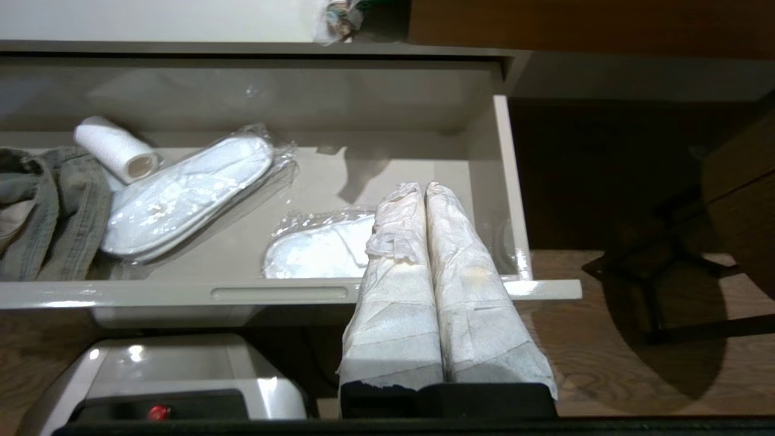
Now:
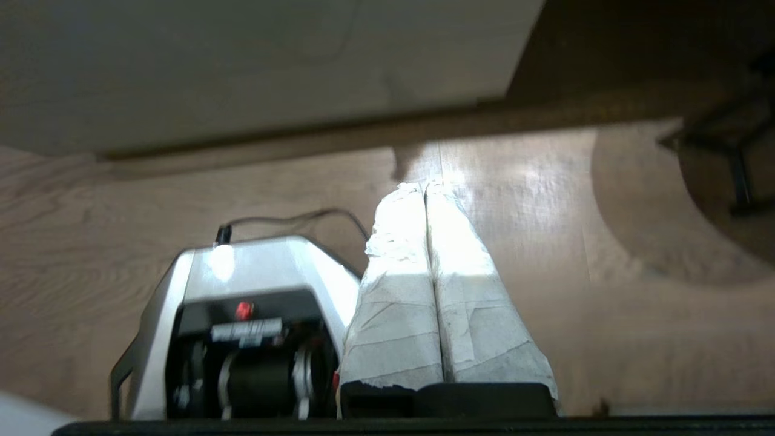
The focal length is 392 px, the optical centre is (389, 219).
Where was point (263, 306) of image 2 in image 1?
[181, 410]
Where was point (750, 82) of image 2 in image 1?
[653, 225]
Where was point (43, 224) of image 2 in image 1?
out of view
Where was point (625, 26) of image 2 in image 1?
[555, 166]
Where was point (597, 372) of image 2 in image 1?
out of view
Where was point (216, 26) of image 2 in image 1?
[190, 121]
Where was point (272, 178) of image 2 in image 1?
hidden
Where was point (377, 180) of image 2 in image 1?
hidden
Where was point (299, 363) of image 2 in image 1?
out of view
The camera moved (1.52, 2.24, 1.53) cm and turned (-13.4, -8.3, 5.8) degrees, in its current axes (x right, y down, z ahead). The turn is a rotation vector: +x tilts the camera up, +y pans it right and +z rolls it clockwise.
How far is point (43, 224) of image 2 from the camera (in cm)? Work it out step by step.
Same point in image 1: out of view, so can't triangulate
Depth by eye ≈ 105.2 cm
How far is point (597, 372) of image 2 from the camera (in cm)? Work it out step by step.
Same point in image 1: out of view, so can't triangulate
Depth by eye ≈ 82.6 cm
